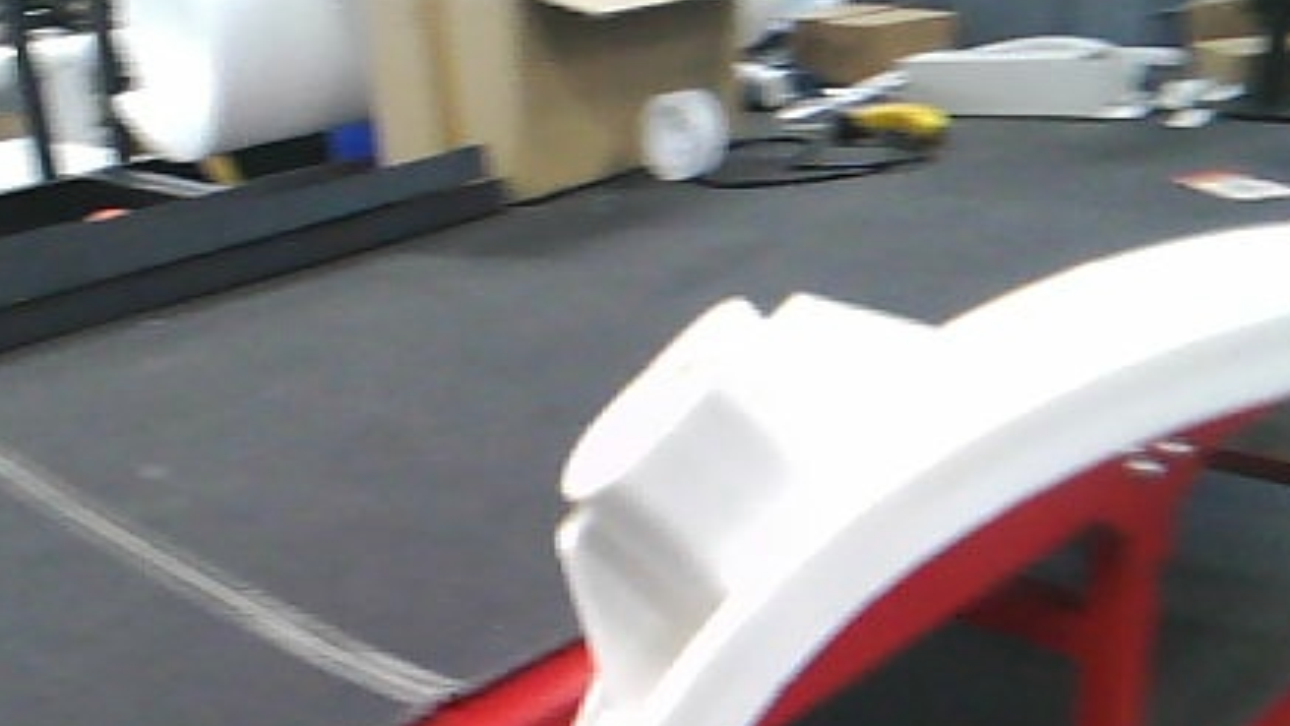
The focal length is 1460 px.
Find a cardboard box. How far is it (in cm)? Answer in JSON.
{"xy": [857, 39], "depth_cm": 218.5}
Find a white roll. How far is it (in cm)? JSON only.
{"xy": [246, 54], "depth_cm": 187.9}
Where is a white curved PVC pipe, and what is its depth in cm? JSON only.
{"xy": [798, 453], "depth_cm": 10.0}
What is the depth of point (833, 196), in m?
1.61
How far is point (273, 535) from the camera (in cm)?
93.9
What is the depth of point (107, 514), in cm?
100.0
